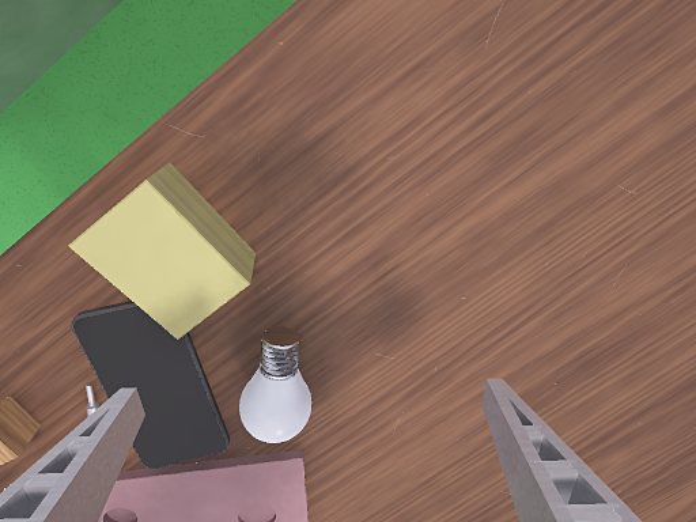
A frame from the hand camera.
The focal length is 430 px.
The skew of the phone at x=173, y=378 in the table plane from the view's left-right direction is 80 deg.
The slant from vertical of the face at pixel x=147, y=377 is 90 deg.
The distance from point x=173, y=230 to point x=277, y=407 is 13.4 centimeters.
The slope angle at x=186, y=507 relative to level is 0 deg.
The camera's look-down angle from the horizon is 66 deg.
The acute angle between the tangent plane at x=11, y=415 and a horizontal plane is 90 deg.
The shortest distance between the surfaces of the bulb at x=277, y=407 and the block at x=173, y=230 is 4.1 centimeters.
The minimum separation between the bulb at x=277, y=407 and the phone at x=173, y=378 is 2.6 centimeters.
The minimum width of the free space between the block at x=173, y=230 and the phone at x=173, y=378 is 0.8 centimeters.
